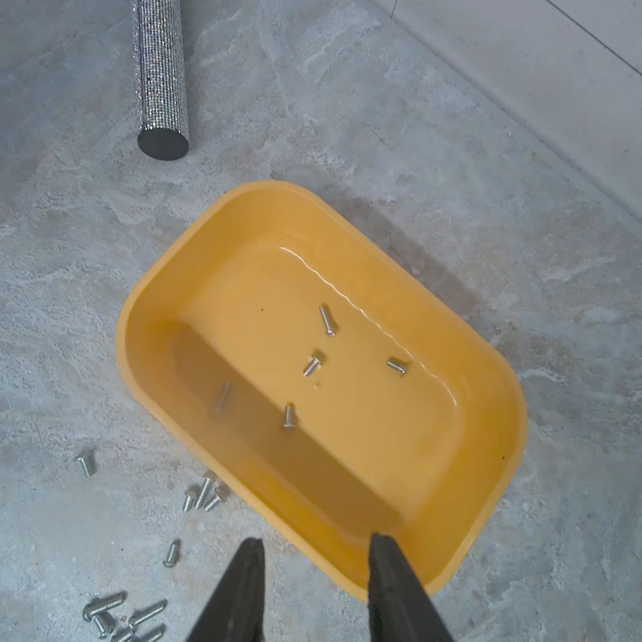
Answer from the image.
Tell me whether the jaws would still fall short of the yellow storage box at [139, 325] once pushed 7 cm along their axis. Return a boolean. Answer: True
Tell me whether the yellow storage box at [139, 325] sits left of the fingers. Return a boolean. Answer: True
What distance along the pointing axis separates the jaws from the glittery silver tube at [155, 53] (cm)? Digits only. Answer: 30.1
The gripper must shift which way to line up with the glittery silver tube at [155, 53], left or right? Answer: left
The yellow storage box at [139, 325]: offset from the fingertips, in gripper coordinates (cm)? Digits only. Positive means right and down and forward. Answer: [-11.6, 2.1, 16.2]
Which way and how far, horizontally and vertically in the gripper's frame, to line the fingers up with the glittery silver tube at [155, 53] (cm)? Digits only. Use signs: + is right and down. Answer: [-12.9, -13.3]
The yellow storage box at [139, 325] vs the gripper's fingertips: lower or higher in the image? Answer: Higher
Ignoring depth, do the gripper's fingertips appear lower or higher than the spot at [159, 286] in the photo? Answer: Lower
